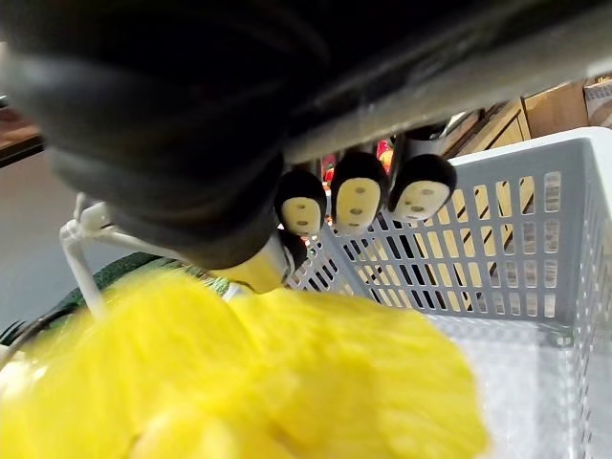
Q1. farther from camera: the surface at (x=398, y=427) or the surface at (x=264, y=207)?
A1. the surface at (x=398, y=427)

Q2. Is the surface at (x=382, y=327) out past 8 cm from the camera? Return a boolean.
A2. true

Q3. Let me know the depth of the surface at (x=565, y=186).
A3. about 20.6 cm

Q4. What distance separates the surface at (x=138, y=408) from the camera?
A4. about 10.4 cm

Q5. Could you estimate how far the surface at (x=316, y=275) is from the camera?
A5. about 30.9 cm

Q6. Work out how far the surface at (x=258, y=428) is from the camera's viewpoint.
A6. about 9.7 cm

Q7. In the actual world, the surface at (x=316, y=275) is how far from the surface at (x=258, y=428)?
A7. about 21.5 cm

